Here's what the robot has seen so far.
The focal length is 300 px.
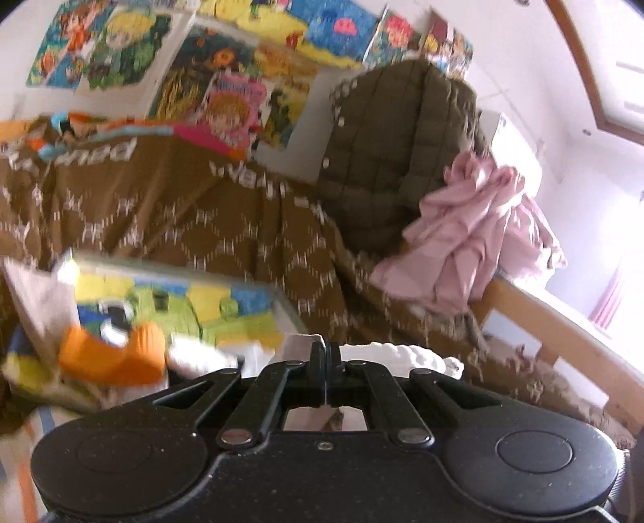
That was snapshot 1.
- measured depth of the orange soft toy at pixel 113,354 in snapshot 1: 19.2 centimeters
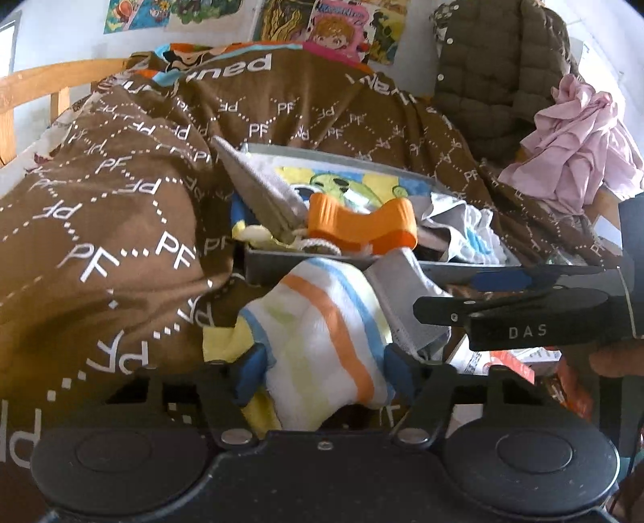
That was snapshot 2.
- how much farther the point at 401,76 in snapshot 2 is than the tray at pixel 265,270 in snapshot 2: 74.1 centimeters
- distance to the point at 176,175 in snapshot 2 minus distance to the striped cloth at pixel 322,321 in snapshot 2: 9.0 centimeters
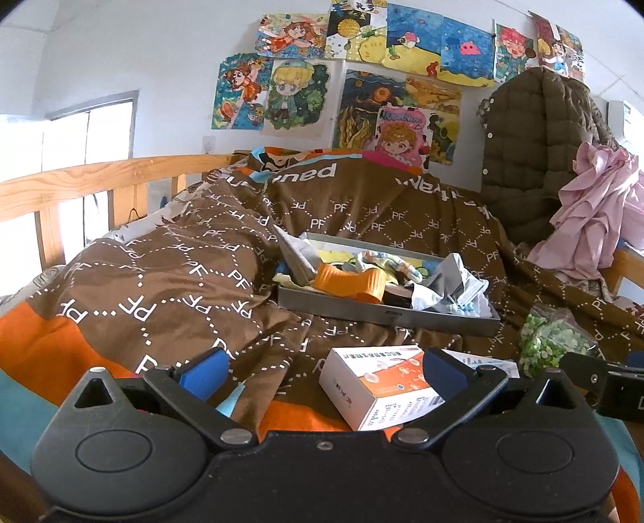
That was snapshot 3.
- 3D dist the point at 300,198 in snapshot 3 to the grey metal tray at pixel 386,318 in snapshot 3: 43.7 centimeters
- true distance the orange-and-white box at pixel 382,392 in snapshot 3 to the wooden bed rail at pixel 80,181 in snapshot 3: 54.1 centimeters
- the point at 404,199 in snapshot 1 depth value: 73.9 centimeters
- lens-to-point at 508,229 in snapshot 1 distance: 58.5 centimeters
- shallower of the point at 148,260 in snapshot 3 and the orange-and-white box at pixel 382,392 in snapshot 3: The orange-and-white box at pixel 382,392 in snapshot 3
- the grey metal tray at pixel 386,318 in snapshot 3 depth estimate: 43.2 centimeters
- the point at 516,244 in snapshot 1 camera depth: 57.9 centimeters
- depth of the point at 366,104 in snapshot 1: 80.0 centimeters
